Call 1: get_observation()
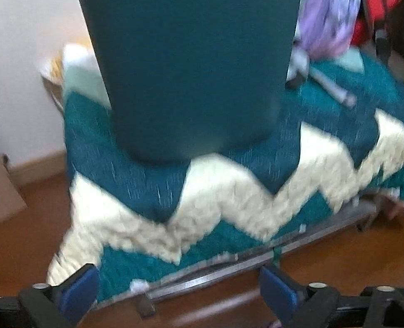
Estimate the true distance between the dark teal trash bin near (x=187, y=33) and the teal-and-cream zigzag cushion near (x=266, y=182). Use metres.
I get 0.194 metres.
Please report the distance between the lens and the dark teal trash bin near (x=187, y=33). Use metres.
0.240 metres or so.
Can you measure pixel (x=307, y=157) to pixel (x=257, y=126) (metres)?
0.073 metres
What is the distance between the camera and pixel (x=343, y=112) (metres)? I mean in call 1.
Estimated at 0.424 metres.
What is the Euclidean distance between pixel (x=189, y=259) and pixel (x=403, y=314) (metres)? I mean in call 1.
The distance is about 0.373 metres.
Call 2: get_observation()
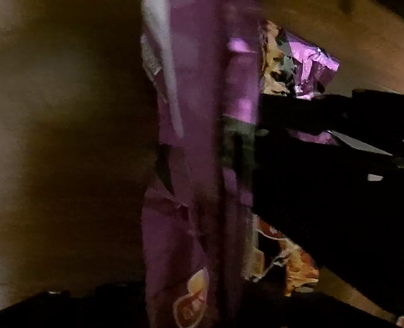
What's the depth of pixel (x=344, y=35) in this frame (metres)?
The camera is 0.209 metres from pixel (x=344, y=35).
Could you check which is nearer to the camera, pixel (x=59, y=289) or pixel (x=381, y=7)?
Pixel (x=59, y=289) sits closer.
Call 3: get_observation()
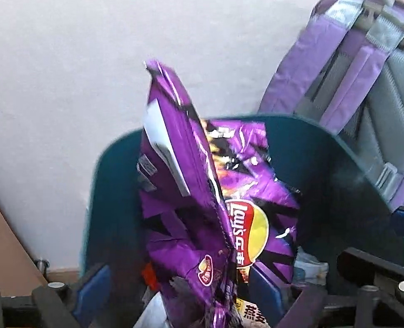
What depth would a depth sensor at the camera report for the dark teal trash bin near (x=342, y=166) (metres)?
Approximately 0.268 metres.
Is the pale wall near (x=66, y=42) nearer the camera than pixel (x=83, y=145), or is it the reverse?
Going with the pale wall near (x=66, y=42).
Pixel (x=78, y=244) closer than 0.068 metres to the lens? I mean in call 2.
no
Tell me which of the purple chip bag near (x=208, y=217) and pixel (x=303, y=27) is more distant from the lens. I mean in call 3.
pixel (x=303, y=27)
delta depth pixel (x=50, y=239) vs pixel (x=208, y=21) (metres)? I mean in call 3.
About 0.231 metres.
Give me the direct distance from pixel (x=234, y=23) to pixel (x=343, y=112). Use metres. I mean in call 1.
About 0.255 metres apart.
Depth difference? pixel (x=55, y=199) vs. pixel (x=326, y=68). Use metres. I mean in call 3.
Roughly 0.232 metres farther from the camera.
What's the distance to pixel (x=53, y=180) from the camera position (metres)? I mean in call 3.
Around 0.622 metres.
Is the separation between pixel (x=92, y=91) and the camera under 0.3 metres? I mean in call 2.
yes
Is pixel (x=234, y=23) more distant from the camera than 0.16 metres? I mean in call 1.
yes
